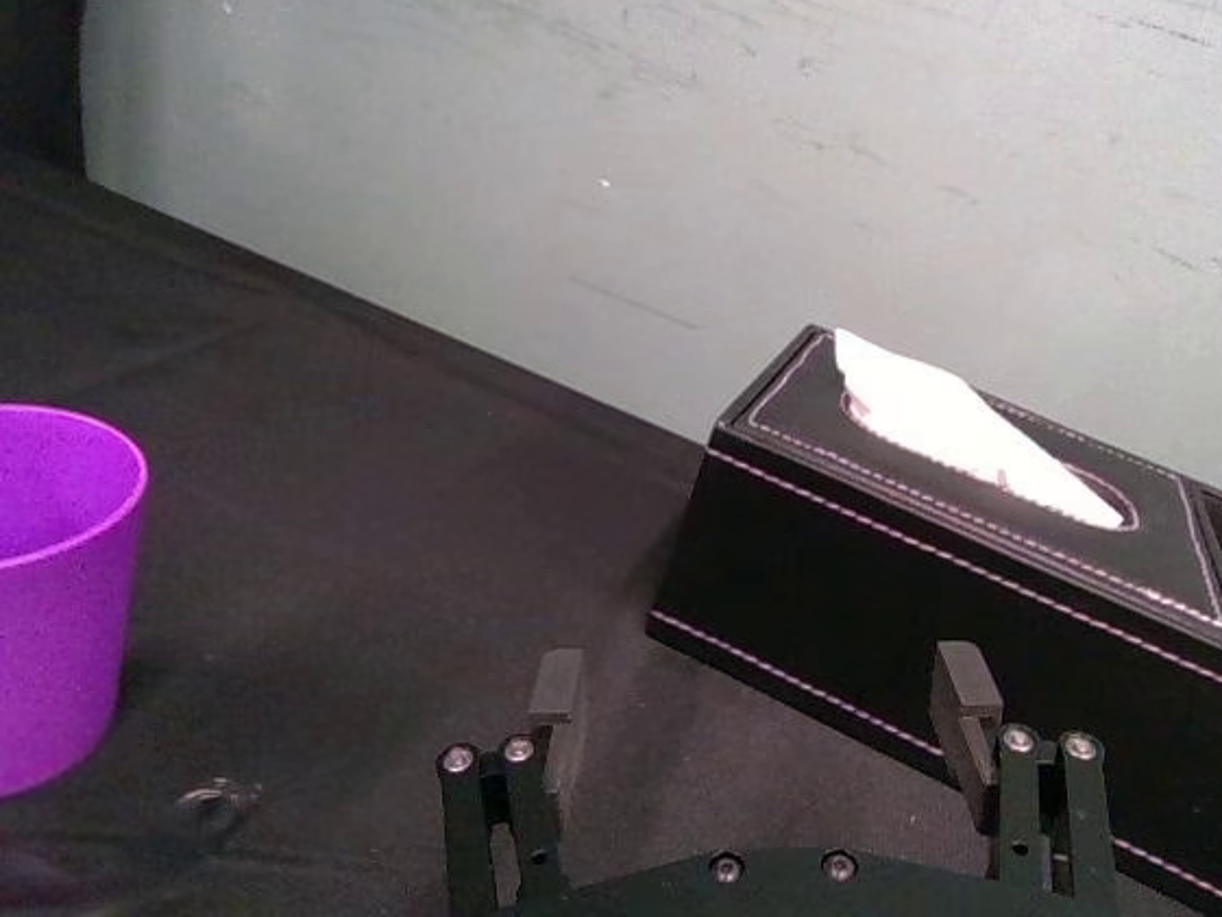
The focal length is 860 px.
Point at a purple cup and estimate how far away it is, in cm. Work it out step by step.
Location: (70, 469)
Endpoints: (74, 414), (74, 765)
Span in the image = 765 - 414 = 351 px
True span ~ 9.1 cm
Depth = focal length * true span / span in the image = 860 * 9.1 / 351 = 22.3 cm
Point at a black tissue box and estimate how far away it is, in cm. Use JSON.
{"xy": [1212, 634], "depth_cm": 25.0}
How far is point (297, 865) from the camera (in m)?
0.216
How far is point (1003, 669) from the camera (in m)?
0.274
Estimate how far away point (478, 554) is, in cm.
33.8
